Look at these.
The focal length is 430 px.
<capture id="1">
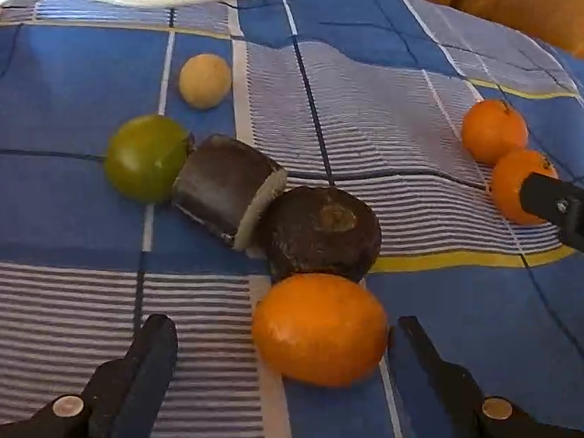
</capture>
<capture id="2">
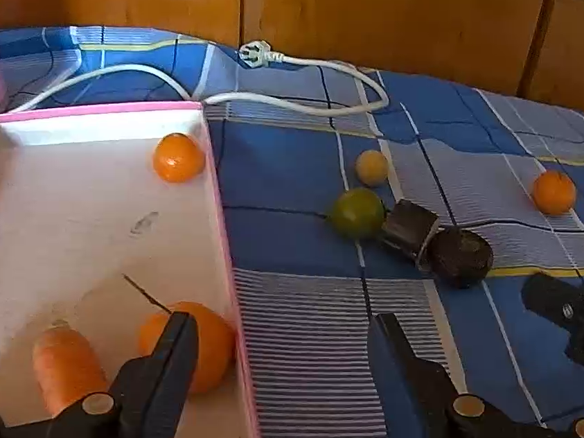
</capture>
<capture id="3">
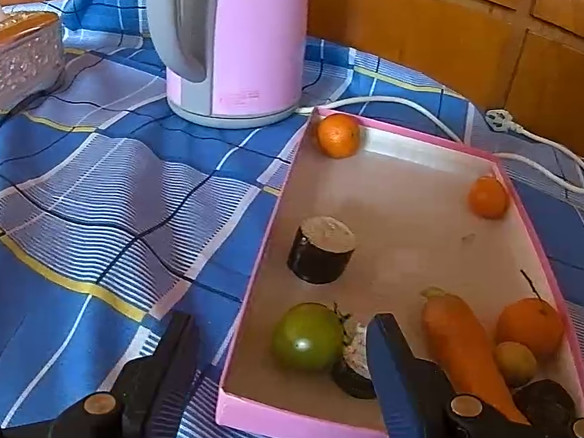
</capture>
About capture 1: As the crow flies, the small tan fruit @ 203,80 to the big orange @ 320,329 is 13.2 cm.
